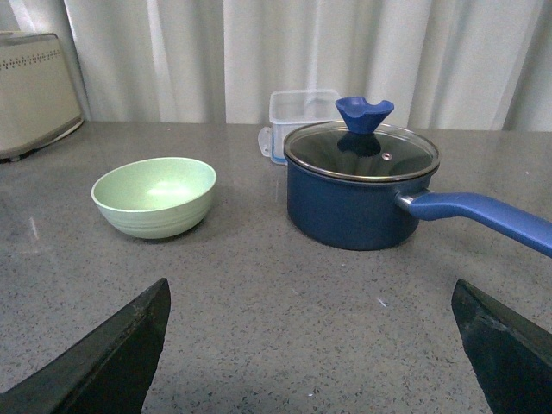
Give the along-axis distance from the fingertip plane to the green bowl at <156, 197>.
I'd say 31.6 cm.
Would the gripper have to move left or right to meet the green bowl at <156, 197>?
I'm going with left.
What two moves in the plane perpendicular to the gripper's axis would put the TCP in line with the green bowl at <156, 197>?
You'd move 16.4 cm left and 13.7 cm down.
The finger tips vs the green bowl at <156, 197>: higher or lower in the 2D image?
In the 2D image, the finger tips appear lower than the green bowl at <156, 197>.
